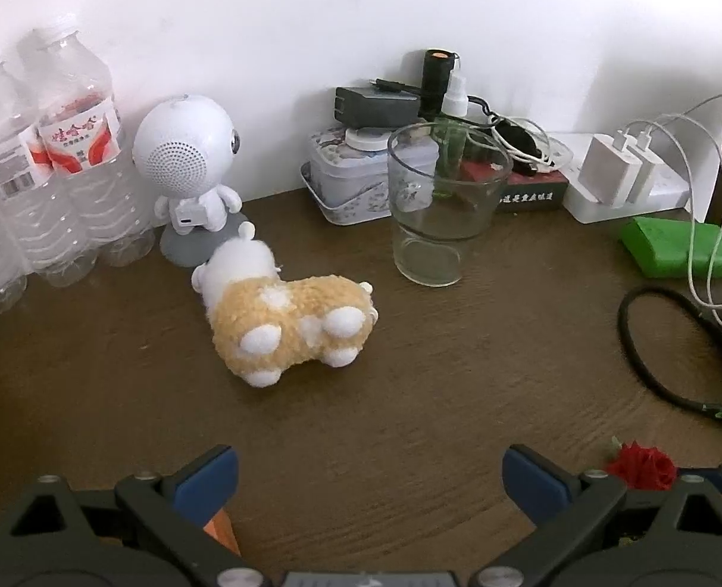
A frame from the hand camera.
camera-nearest of point x=624, y=233 and point x=82, y=422: point x=82, y=422
range point x=472, y=421 to point x=241, y=567: 24.0 cm
point x=241, y=567/point x=310, y=171 farther from lens: point x=310, y=171
